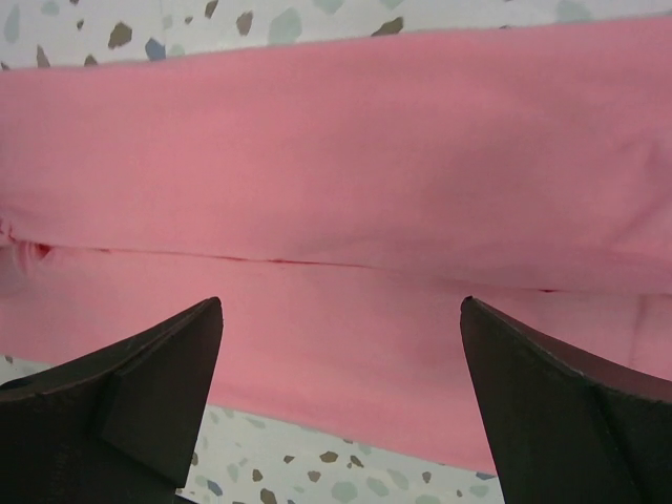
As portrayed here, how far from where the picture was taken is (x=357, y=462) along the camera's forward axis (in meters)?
0.259

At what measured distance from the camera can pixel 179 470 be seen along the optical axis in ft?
0.361

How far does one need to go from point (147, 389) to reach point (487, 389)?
92 mm

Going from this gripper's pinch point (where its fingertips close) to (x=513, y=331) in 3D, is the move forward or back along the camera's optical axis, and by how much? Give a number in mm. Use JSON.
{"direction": "back", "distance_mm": 42}

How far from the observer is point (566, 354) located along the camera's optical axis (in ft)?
0.300

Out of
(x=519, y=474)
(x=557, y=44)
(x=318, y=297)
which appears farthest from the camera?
(x=318, y=297)

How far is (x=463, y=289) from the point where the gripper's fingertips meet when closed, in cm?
7.8

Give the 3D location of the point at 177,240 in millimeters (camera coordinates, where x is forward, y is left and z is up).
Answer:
(256, 103, 11)

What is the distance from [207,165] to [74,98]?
0.103 metres

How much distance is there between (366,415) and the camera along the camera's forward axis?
24.5cm

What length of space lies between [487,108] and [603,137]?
0.046 metres

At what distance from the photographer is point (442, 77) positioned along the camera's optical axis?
176 millimetres

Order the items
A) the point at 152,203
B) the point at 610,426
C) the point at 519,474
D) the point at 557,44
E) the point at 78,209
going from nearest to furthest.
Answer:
the point at 610,426
the point at 519,474
the point at 557,44
the point at 152,203
the point at 78,209

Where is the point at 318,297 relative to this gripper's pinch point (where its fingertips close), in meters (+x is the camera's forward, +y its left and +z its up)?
(0.082, 0.013, -0.004)

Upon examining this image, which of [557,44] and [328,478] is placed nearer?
[557,44]

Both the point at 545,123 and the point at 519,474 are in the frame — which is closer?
the point at 519,474

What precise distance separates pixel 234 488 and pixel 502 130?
0.306m

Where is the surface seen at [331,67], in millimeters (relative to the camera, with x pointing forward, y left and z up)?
(191, 6, 89)

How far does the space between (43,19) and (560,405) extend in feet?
1.057

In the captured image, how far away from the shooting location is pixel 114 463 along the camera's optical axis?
0.080 m

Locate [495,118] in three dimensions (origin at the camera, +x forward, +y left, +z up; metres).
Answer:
(0.173, -0.064, 0.059)

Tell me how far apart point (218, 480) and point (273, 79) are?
0.946 ft

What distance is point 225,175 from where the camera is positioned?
22.9 centimetres

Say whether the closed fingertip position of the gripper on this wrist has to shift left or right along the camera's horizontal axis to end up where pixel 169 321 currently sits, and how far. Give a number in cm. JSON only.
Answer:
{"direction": "left", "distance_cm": 4.8}

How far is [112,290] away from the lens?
0.958 feet

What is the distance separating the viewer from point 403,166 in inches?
7.61
